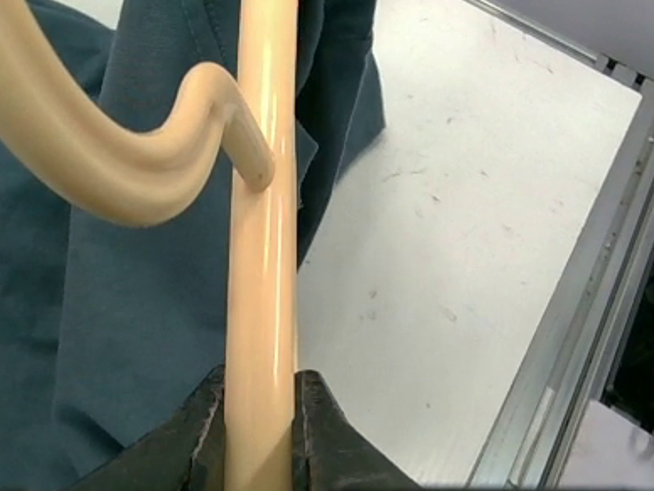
In this image, the depth of the spot at 605,196 is roughly 0.543 m.
The range from the camera to the spot at 76,107 is 0.063 m.
Seen from the camera, the spot at 214,399 lies at a depth of 0.120 m.
The depth gap between the spot at 558,370 and the farther spot at 536,112 is 0.130 m.
The distance between the camera and the spot at 518,66 comes out to 0.602 m.
distance from the spot at 605,196 to the spot at 214,399 is roughly 0.493 m
The distance between the camera and the spot at 523,304 comes out to 0.463 m.
